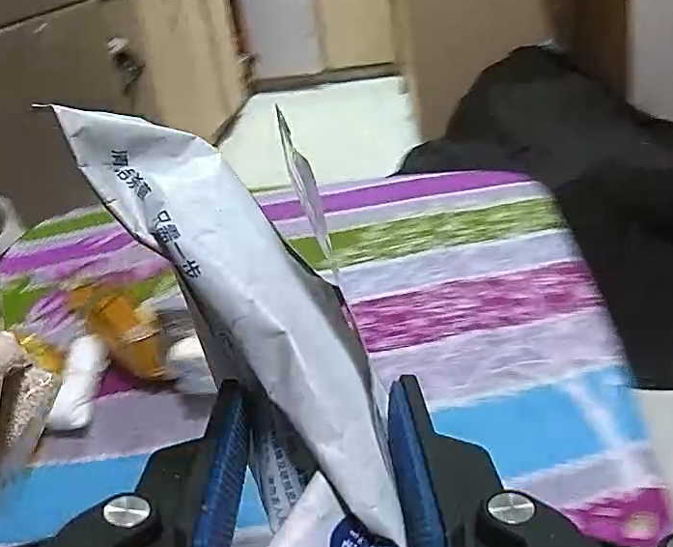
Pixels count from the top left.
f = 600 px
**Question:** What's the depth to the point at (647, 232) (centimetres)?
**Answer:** I'd say 109 cm.

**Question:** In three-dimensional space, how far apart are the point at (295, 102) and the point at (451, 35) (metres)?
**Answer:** Best guess: 1.44 m.

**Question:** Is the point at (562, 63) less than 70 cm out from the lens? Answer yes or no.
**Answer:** No.

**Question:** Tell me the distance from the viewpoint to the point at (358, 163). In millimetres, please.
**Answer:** 2072 mm.

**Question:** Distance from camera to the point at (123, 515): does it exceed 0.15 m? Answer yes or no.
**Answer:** No.

